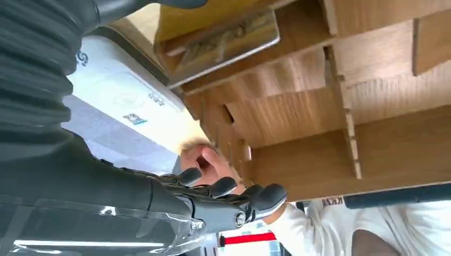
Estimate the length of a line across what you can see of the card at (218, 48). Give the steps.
Real span ≈ 5.5 cm
Edge pixels: (175, 68), (277, 22)
Span in the image = √((277 - 175)² + (68 - 22)²) = 112 px
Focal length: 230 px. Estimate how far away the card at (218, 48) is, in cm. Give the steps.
Distance = focal length · real span / span in the image = 230 · 5.5 / 112 = 11.3 cm
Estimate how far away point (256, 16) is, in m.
0.121
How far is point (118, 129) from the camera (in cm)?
206.7
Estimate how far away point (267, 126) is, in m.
0.229
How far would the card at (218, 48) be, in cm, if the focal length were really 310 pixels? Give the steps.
Distance = focal length · real span / span in the image = 310 · 5.5 / 112 = 15.2 cm
